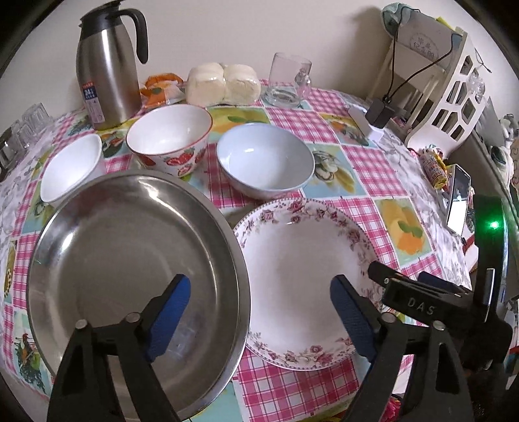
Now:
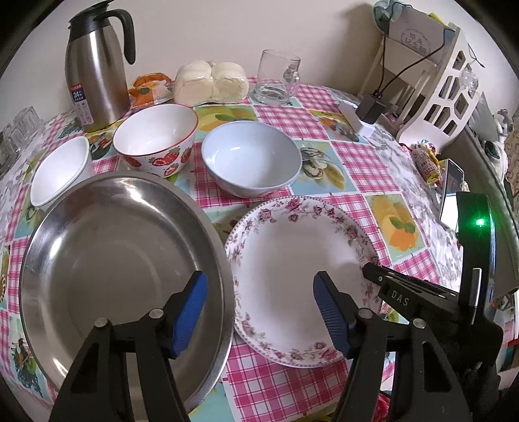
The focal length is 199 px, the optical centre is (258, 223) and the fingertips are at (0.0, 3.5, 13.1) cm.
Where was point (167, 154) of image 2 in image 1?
[182, 154]
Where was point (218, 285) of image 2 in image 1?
[234, 285]
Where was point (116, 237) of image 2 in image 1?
[129, 234]
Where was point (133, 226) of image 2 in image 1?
[146, 224]
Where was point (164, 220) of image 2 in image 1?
[179, 219]
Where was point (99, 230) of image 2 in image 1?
[112, 227]
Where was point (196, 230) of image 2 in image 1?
[212, 229]
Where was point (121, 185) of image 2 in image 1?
[135, 184]
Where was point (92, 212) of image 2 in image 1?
[105, 210]
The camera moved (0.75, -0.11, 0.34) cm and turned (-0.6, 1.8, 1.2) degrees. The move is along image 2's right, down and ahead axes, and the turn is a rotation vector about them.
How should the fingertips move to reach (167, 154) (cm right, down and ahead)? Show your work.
Match in image 1: (182, 154)
Lens distortion: too large to triangulate
Estimated depth ~ 19.0 cm
Right of the camera ~ -9.8 cm
Down from the camera ~ -7.4 cm
From the fingertips = (right, down, depth) - fingertips = (-9.8, -7.4, 19.0) - (0.0, 3.5, 13.1) = (-9.8, -10.9, 5.9) cm
Between the fingers? no
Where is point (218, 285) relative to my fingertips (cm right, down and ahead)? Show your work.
Match in image 1: (234, 285)
Lens distortion: small
Without the rotation = (234, 285) rotated by (0.6, -1.8, -1.2) degrees = (229, 284)
Shift in x = 229 - 218 = 11 px
Pixels from centre = 229 - 258 = -29 px
Depth = (focal length * move right - pixels from centre * move ahead) / shift = (199 * 0.75 - (-29) * 0.34) / 11 = (149.25 - (-9.86)) / 11 = 159.11 / 11 = 14.5 cm
Right of the camera ~ -3.0 cm
Down from the camera ~ 4.7 cm
From the fingertips = (right, down, depth) - fingertips = (-3.0, 4.7, 14.5) - (0.0, 3.5, 13.1) = (-3.0, 1.2, 1.4) cm
Between the fingers? maybe
